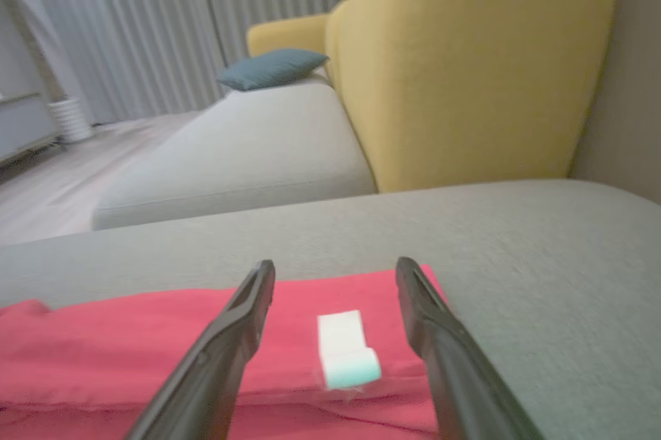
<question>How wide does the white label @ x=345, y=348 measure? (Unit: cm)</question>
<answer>2.6</answer>
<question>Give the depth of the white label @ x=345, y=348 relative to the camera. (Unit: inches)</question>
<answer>6.5</answer>
